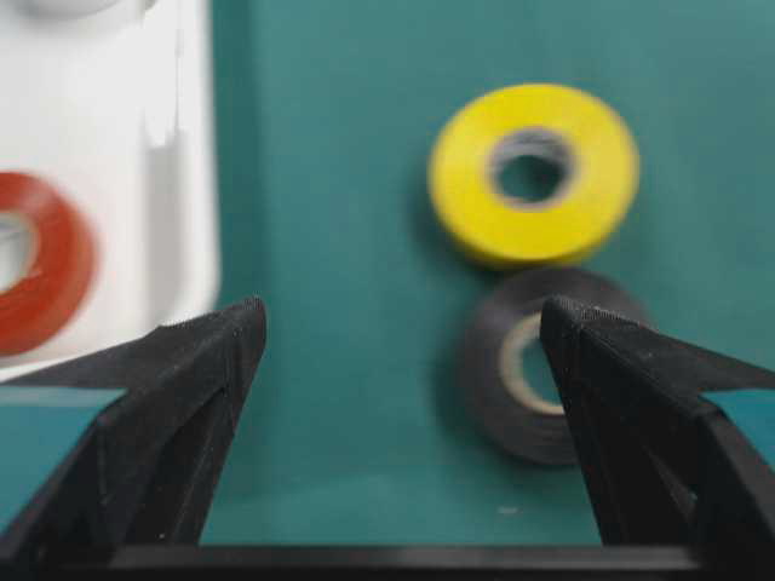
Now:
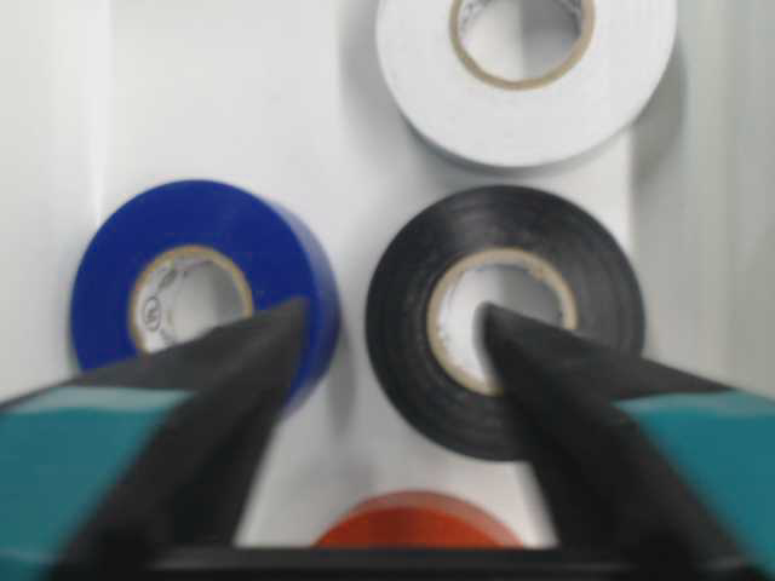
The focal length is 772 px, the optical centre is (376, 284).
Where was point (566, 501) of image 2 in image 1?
on the gripper
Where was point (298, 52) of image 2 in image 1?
out of view
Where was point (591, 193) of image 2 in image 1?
[112, 21]
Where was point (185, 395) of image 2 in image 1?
on the gripper
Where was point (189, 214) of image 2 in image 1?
out of view
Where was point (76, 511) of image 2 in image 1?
on the gripper
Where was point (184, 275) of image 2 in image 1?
out of view
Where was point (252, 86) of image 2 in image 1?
out of view
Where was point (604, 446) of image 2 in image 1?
on the gripper
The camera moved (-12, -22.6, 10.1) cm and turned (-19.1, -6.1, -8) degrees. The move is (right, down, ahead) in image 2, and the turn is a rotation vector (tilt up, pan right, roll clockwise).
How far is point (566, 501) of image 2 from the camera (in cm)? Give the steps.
Match in image 1: it moves with the camera, so can't triangulate
Depth by eye ≈ 12.9 cm
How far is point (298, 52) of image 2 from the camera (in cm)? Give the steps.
Match in image 1: out of view, so can't triangulate
Depth by eye ≈ 22.8 cm
